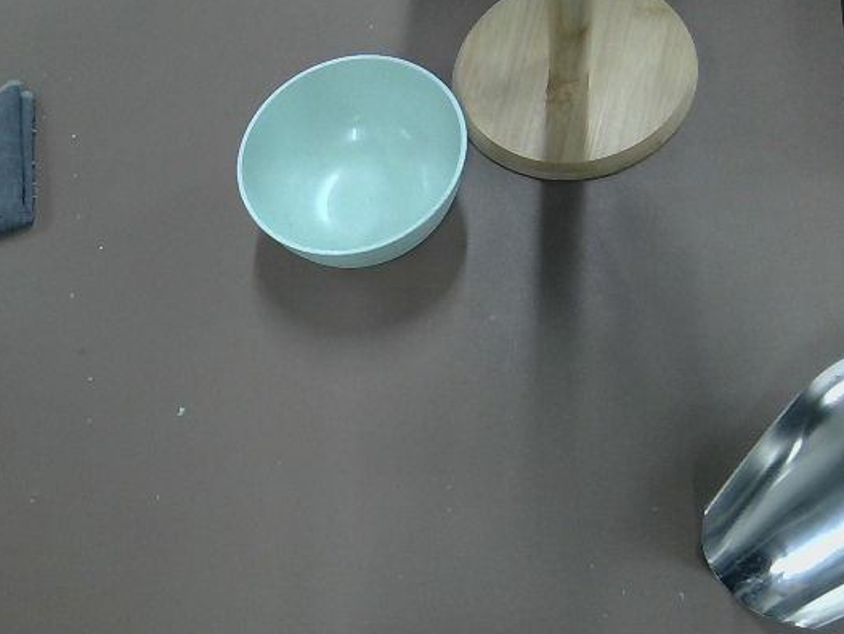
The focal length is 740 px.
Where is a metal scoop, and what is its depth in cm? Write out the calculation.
Pixel: (796, 528)
Edge pixels: (796, 397), (796, 625)
Span in pixels = 625 - 397 = 228 px
Actual span ≈ 10.4 cm
Depth = focal length · actual span / span in pixels = 740 · 10.4 / 228 = 33.8 cm
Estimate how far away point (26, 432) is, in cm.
47.0
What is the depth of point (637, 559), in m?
0.372
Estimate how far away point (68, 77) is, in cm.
56.5
